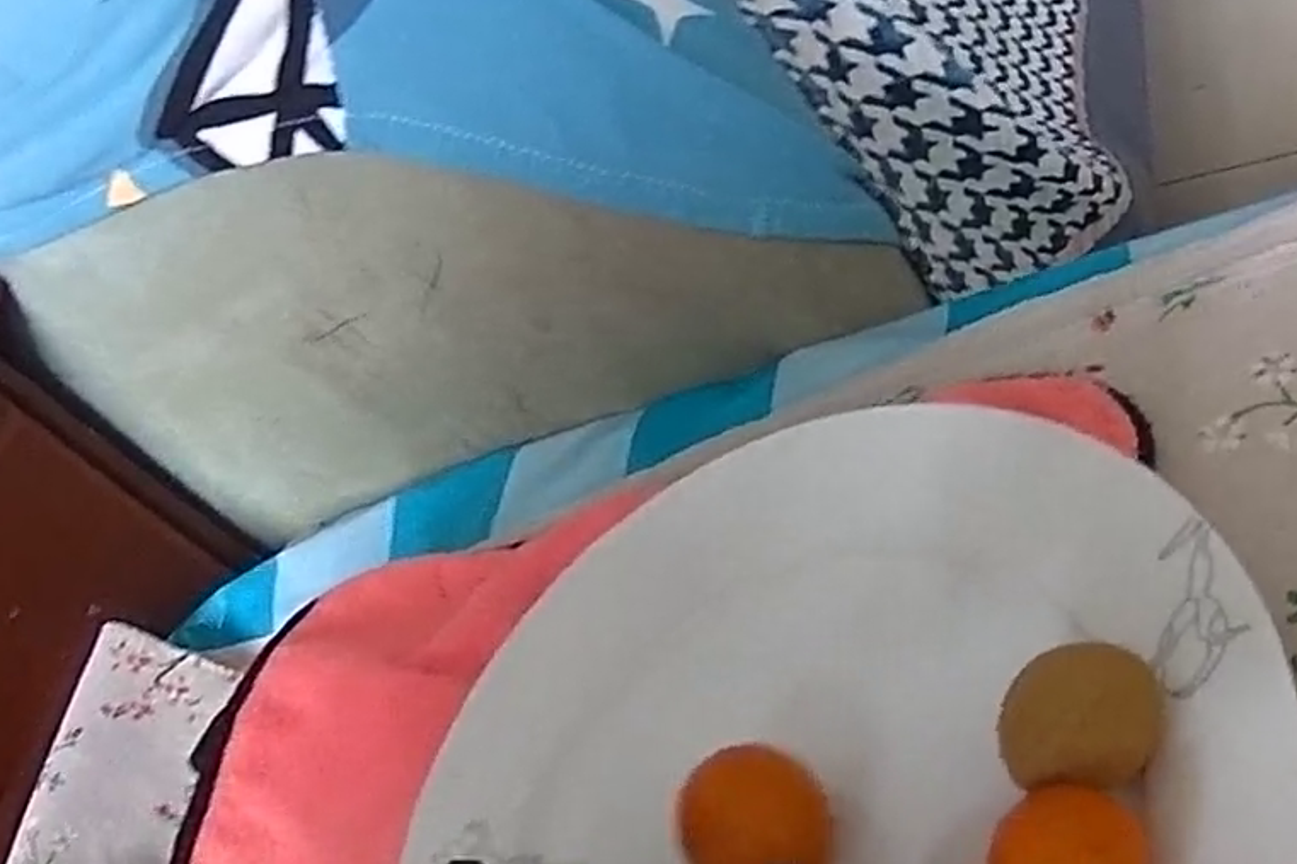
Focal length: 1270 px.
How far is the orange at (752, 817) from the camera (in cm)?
23.4
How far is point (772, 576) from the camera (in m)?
0.29
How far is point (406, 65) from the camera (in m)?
0.32
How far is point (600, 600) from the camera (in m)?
0.31
